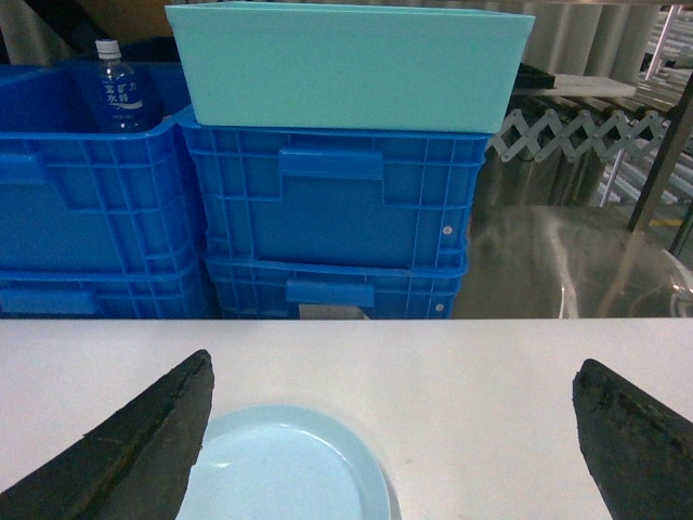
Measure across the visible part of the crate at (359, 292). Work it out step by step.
Actual size ≈ 29.2 cm
Edges: (215, 286), (453, 297)
Size in pixels = √((453 − 215)² + (297 − 286)²) = 238 px
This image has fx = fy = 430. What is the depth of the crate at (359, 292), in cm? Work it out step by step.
Depth = focal length × actual size / size in pixels = 430 × 29.2 / 238 = 52.8 cm
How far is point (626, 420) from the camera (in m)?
0.082
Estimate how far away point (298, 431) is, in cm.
36.6
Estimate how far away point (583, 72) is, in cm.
181.3
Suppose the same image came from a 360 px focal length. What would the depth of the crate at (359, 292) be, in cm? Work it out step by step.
Depth = focal length × actual size / size in pixels = 360 × 29.2 / 238 = 44.2 cm
